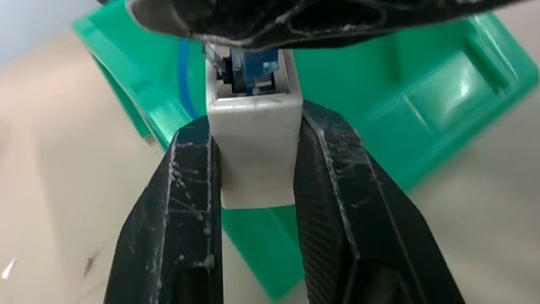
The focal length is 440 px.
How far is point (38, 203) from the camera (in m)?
0.269
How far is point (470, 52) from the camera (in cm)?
15.8
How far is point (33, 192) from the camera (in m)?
0.282
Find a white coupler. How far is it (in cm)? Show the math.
Location: (252, 136)
Edges: (212, 127), (301, 124)
Size in pixels = sqrt((301 - 212)^2 + (127 - 124)^2) = 89 px
Actual size: about 1.7 cm
Distance = focal length * actual size / size in pixels = 440 * 1.7 / 89 = 8.4 cm
